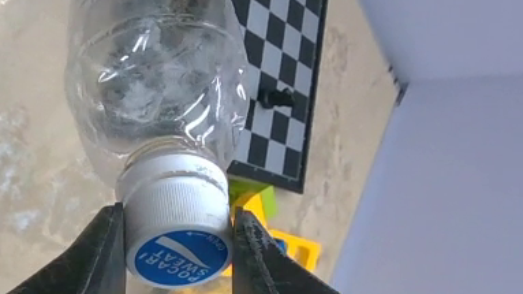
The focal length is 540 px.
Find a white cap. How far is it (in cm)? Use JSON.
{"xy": [172, 196], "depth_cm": 13.9}
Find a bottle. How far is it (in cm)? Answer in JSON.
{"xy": [157, 60], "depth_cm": 16.9}
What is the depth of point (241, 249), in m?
0.12
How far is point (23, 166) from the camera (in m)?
0.42
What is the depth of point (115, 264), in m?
0.11
